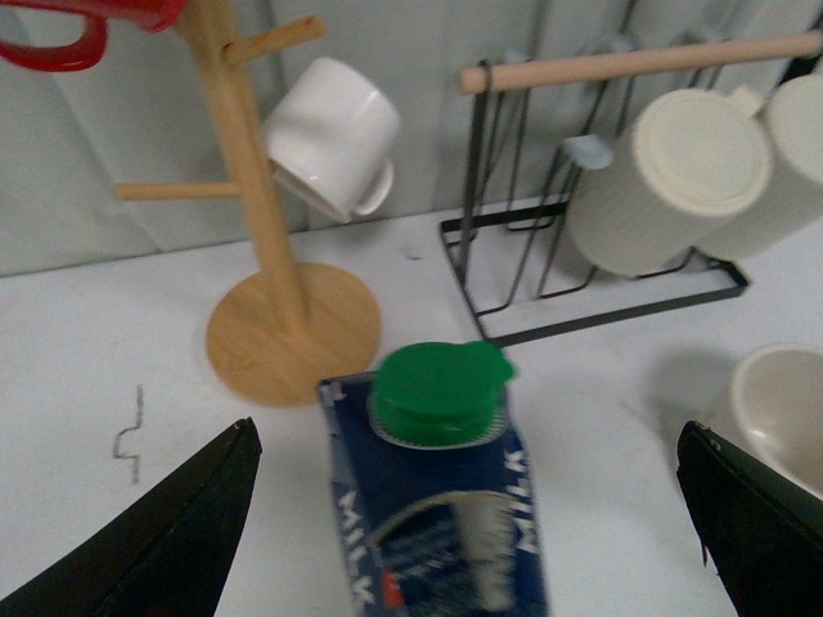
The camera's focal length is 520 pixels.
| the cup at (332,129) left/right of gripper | left |
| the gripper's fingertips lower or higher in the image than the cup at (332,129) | lower |
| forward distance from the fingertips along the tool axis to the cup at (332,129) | 20.9 cm |
